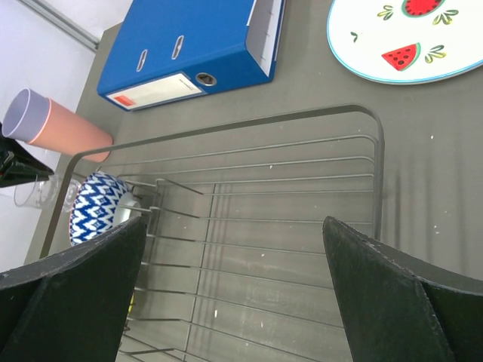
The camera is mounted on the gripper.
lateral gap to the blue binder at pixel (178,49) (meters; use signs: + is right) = -0.084
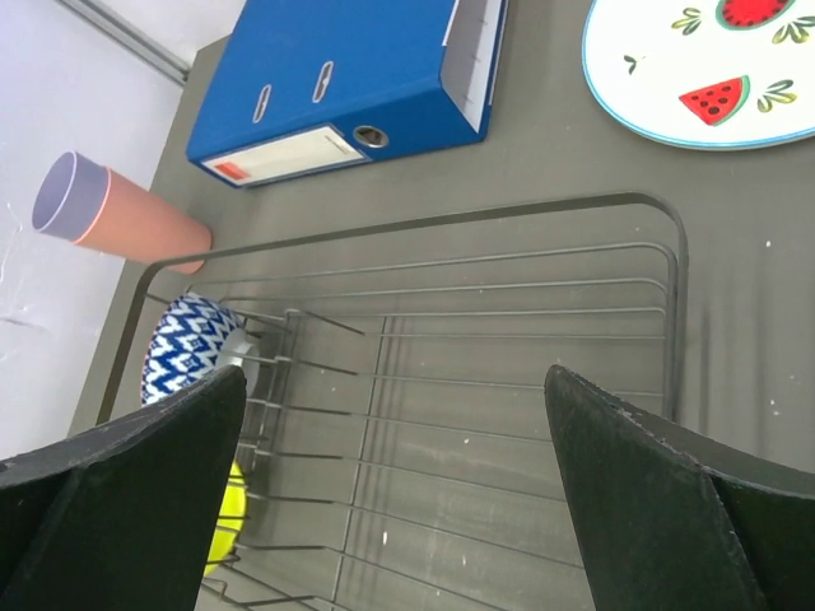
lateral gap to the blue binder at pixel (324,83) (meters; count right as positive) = -0.064
